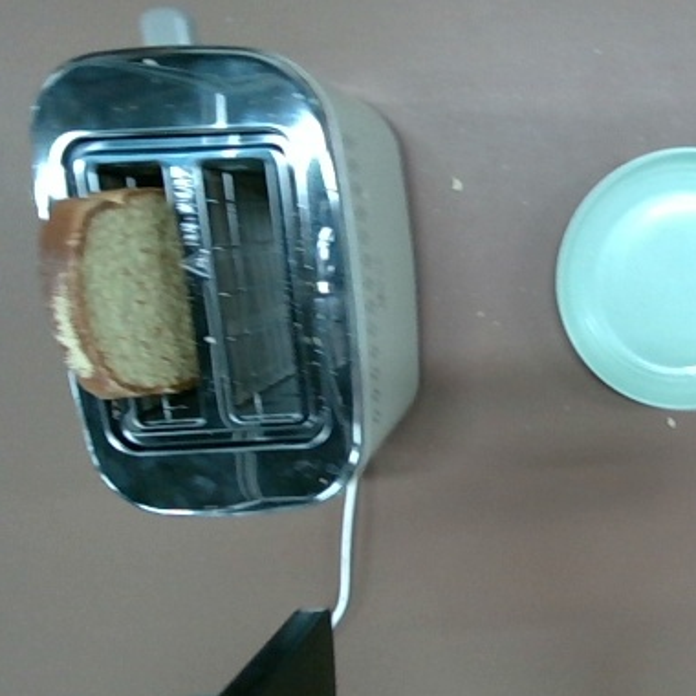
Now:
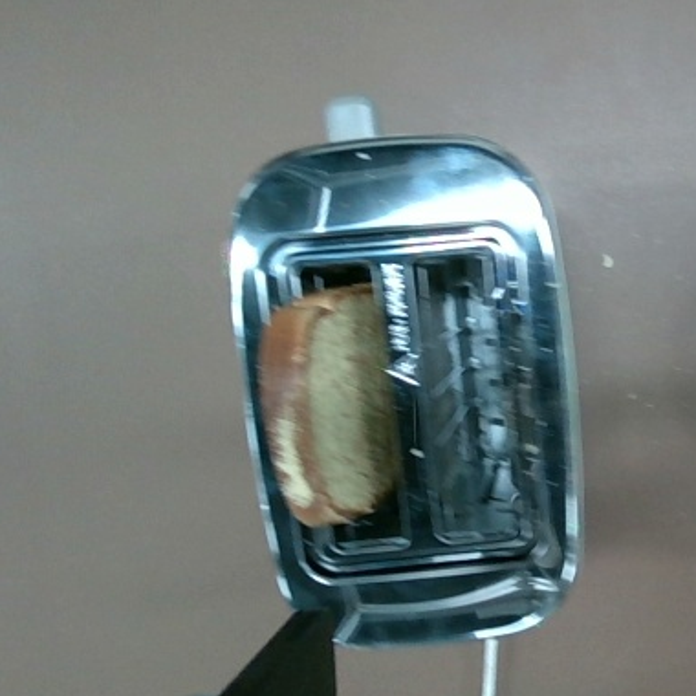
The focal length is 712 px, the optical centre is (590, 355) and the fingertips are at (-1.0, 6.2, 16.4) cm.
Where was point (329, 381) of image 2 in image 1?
[118, 268]
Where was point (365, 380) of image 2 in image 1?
[168, 272]
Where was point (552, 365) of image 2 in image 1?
[335, 265]
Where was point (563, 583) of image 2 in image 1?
[349, 465]
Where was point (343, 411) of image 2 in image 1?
[136, 297]
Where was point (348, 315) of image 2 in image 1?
[147, 212]
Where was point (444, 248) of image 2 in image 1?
[231, 153]
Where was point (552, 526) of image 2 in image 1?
[339, 413]
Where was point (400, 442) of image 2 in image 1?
[194, 329]
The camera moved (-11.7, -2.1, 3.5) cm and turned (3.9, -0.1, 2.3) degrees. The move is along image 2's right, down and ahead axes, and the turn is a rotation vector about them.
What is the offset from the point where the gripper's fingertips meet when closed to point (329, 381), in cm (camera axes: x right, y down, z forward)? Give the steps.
Match in image 1: (118, 268)
Lens distortion: small
Corrected for the turn = (118, 268) rotated by (-3.9, 0.1, -2.3) degrees = (120, 336)
Shift in x = 120 - 329 = -209 px
Pixels from centre = 120 - 590 = -470 px
Depth = (focal length × move right - pixels from centre × move ahead) / shift = (712 × (-11.7) - (-470) × 3.5) / (-209) = (-8330.4 - (-1645)) / (-209) = -6685.4 / (-209) = 32.0 cm
Right of the camera = (x - centre x) × depth / focal length = (329 - 590) × 32.0 / 712 = -11.7 cm
Down from the camera = (y - centre y) × depth / focal length = (381 - 355) × 32.0 / 712 = 1.2 cm
Offset = (right, down, depth) - fingertips = (-11.7, 1.2, 32.0) - (-1.0, 6.2, 16.4) = (-10.7, -5.0, 15.6) cm
Would the fingertips close on that exact spot? no
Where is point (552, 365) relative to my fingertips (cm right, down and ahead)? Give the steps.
Match in image 1: (335, 265)
Lens distortion: small
Corrected for the turn = (335, 265) rotated by (-3.9, 0.1, -2.3) degrees = (335, 324)
Shift in x = 335 - 552 = -217 px
Pixels from centre = 335 - 590 = -255 px
Depth = (focal length × move right - pixels from centre × move ahead) / shift = (712 × (-11.7) - (-255) × 3.5) / (-217) = (-8330.4 - (-892.5)) / (-217) = -7437.9 / (-217) = 34.3 cm
Right of the camera = (x - centre x) × depth / focal length = (552 - 590) × 34.3 / 712 = -1.8 cm
Down from the camera = (y - centre y) × depth / focal length = (365 - 355) × 34.3 / 712 = 0.5 cm
Offset = (right, down, depth) - fingertips = (-1.8, 0.5, 34.3) - (-1.0, 6.2, 16.4) = (-0.8, -5.7, 17.9) cm
Would the fingertips close on that exact spot? no
